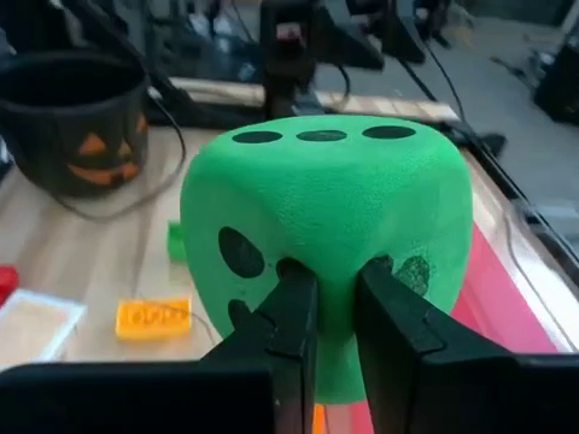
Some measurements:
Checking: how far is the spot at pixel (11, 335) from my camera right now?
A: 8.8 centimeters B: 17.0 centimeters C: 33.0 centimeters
C
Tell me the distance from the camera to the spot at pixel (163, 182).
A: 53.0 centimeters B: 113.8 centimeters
A
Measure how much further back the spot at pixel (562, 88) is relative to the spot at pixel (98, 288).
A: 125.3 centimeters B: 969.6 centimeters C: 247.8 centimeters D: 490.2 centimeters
C
